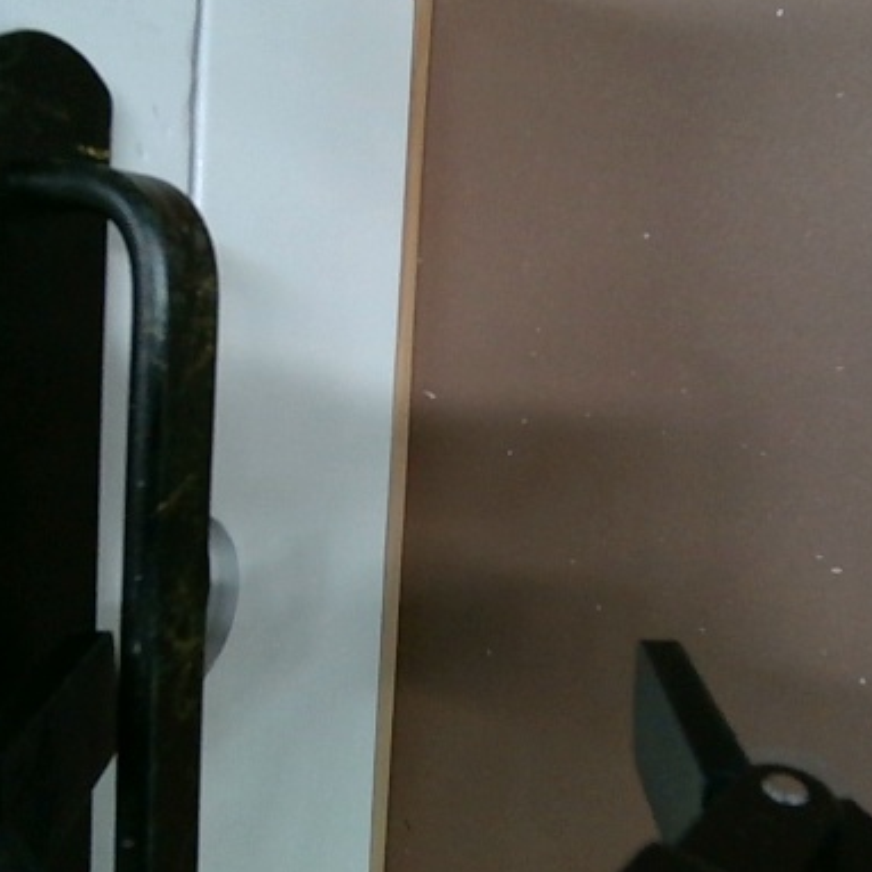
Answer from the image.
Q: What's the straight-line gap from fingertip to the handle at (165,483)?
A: Approximately 0.065 metres.
